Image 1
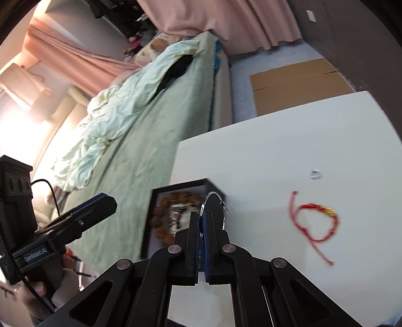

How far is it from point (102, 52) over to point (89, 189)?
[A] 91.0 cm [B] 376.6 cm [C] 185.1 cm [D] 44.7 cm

[C]

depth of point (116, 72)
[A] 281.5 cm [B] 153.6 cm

[B]

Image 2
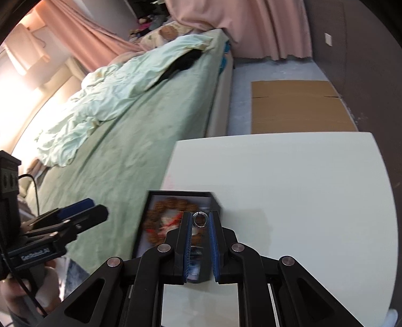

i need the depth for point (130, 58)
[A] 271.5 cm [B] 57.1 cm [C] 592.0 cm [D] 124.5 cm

[D]

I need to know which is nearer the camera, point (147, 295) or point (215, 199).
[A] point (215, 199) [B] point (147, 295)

[B]

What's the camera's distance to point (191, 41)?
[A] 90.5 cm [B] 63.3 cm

[B]

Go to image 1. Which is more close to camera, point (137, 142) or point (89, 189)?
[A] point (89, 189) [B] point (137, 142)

[B]

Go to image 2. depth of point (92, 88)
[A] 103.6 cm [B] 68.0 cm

[A]

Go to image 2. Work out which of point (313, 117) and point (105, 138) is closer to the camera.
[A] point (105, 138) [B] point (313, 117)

[A]

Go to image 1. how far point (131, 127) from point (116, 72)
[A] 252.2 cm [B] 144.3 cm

[B]

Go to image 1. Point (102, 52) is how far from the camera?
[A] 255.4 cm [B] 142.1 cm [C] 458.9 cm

[B]

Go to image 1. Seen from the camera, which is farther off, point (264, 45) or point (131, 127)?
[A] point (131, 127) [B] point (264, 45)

[B]

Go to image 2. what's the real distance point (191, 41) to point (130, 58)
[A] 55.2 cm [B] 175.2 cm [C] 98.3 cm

[C]

